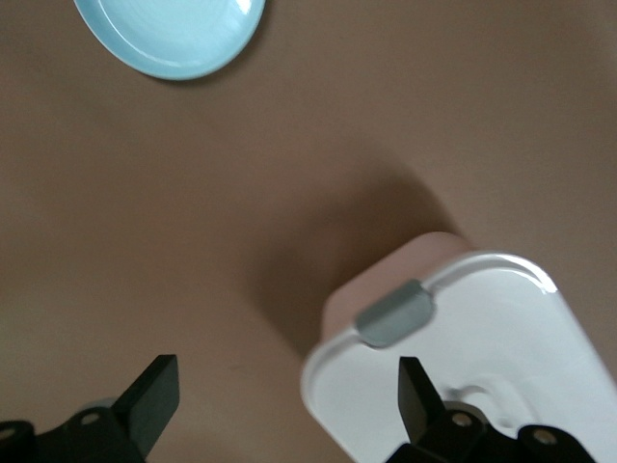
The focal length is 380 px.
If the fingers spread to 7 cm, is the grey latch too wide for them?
no
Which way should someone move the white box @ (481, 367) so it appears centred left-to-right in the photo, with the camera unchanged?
left
